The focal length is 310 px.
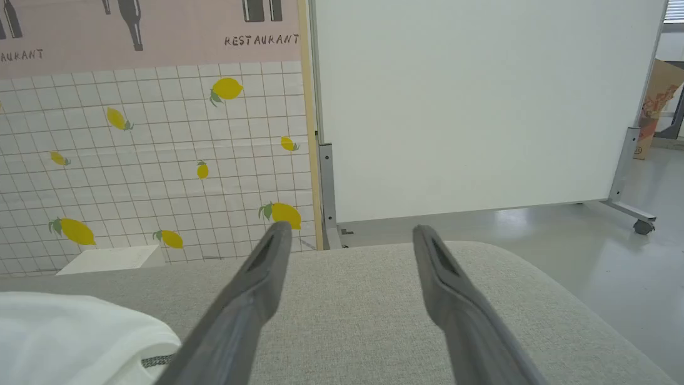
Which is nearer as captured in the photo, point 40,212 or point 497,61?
point 40,212

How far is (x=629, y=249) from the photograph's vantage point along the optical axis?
96.5 centimetres

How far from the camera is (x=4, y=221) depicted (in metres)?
0.799

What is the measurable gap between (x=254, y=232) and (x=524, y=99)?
37.68 inches

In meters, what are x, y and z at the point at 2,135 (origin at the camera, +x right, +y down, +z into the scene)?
(-0.844, -0.142, 0.725)

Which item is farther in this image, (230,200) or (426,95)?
(426,95)

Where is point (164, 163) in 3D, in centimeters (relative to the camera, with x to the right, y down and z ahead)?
(-46.1, -7.5, 79.4)

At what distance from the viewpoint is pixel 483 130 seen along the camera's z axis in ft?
3.397

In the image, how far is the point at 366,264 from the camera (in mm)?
377

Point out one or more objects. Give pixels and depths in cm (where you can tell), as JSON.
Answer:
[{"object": "lemon-patterned wall", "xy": [128, 155], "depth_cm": 77.8}, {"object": "white wheeled panel", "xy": [472, 92], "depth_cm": 98.6}, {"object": "garment", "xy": [34, 342]}]

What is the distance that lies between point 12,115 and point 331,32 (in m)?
0.833

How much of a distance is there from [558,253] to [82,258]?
142.1cm

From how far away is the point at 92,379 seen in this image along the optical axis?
0.192m

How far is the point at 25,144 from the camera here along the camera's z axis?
0.739m

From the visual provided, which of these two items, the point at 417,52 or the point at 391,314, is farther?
the point at 417,52

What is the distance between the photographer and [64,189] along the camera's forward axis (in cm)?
78.8

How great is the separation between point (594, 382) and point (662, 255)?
3.472ft

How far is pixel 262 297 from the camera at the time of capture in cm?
8.2
